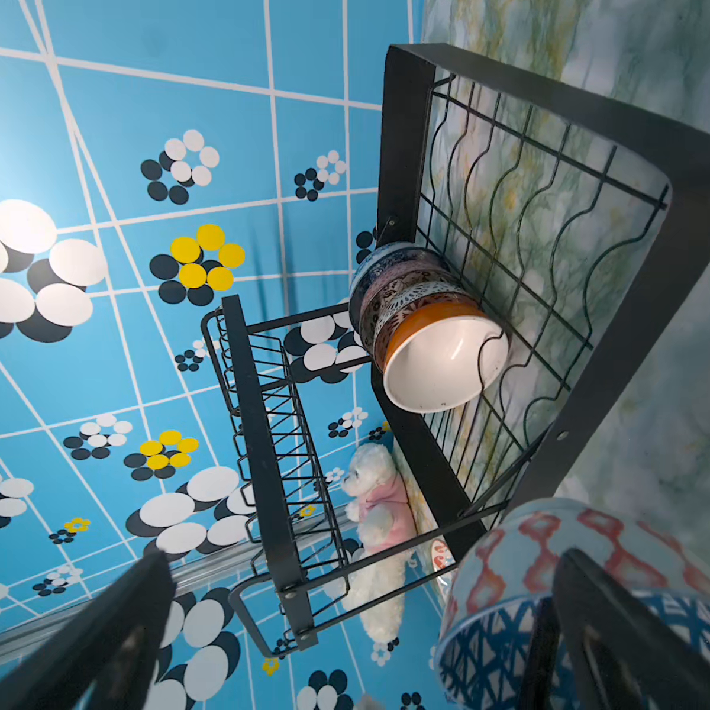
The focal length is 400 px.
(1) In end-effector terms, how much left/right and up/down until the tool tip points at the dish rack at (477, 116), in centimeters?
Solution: 10.4 cm to the right, then 10.2 cm up
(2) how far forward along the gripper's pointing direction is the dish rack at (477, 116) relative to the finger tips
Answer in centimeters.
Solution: ~32.3 cm
